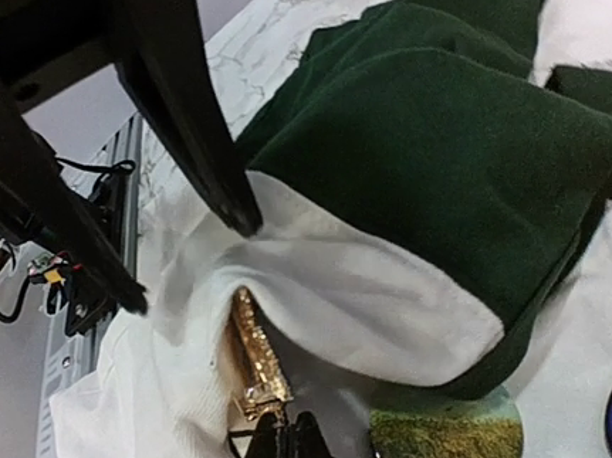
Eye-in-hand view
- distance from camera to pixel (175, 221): 33.4cm
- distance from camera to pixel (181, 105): 10.0cm
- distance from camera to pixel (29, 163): 8.3cm
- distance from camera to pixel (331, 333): 9.6cm
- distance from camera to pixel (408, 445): 10.8cm
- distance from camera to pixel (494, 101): 12.3cm
